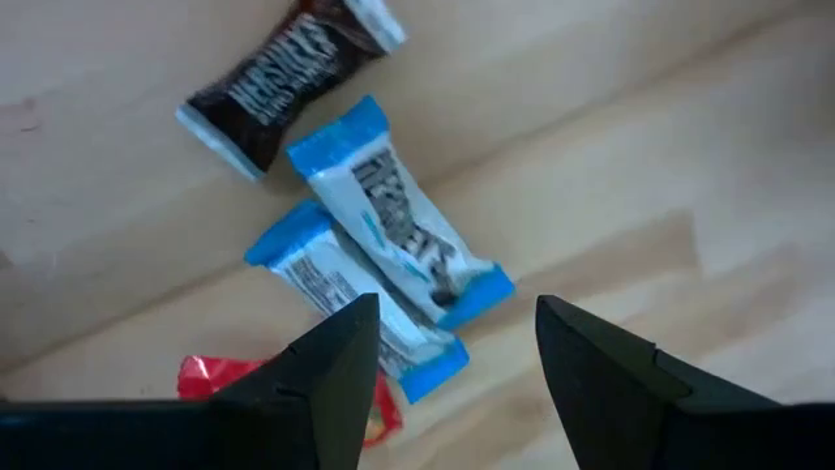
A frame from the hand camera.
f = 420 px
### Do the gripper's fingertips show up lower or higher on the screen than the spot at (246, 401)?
Higher.

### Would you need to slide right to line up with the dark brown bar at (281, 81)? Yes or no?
No.

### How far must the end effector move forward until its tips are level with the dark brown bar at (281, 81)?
3.8cm.

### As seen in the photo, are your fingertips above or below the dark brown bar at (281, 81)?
Below.

